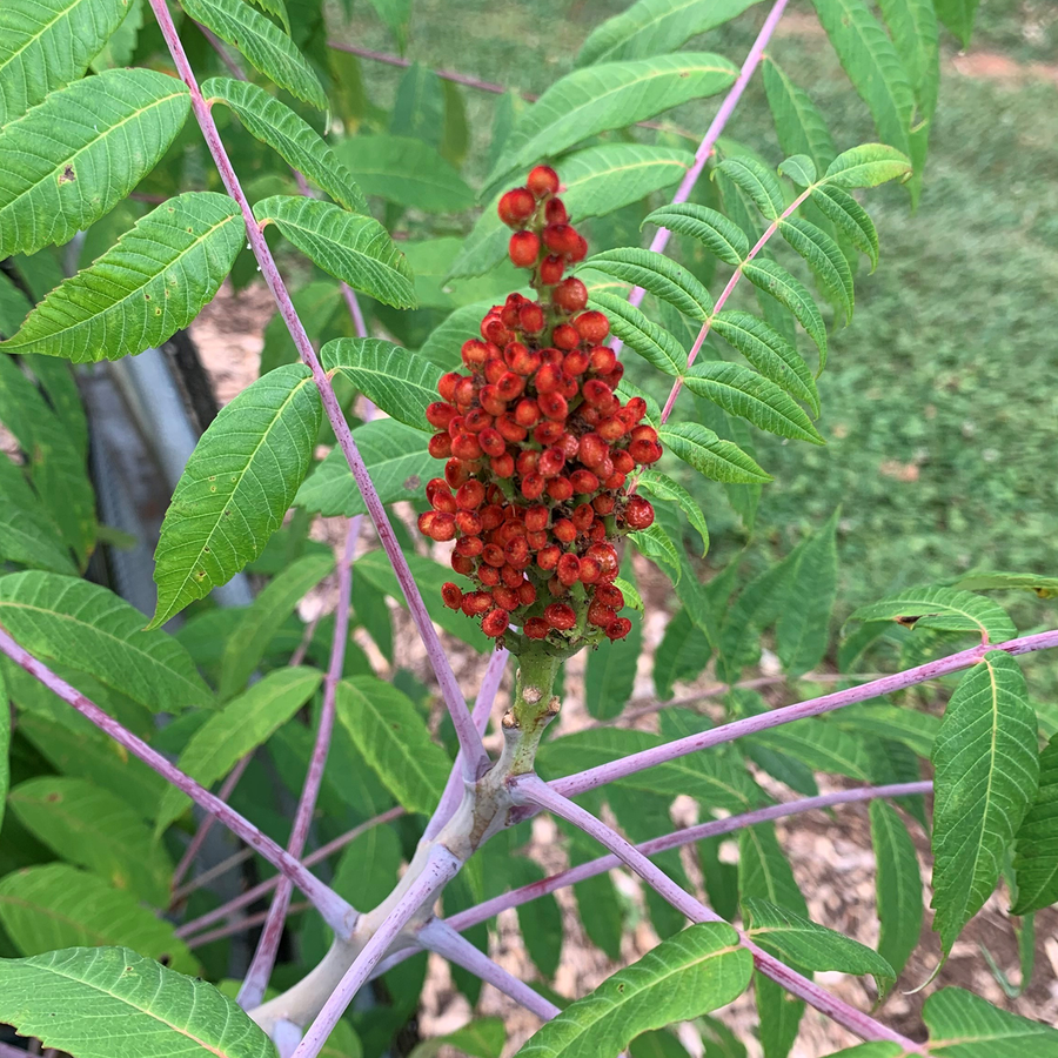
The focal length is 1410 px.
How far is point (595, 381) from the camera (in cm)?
27.9
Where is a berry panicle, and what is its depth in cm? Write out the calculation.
Position in the image: (538, 448)
Opposite edges: (538, 166), (538, 638)
Size in pixels = 638 - 166 = 472 px
Real size ≈ 9.5 cm
Distance from the camera = focal length · real size / size in pixels = 1410 · 9.5 / 472 = 28.4 cm
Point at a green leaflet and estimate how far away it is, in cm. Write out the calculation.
Position in the image: (979, 787)
Opposite edges: (949, 951), (1000, 653)
Size in pixels = √((1000 - 949)² + (951 - 653)²) = 302 px
Real size ≈ 6.9 cm
Distance from the camera = focal length · real size / size in pixels = 1410 · 6.9 / 302 = 32.2 cm
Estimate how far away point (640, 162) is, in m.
0.424
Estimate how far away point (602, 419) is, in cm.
28.3
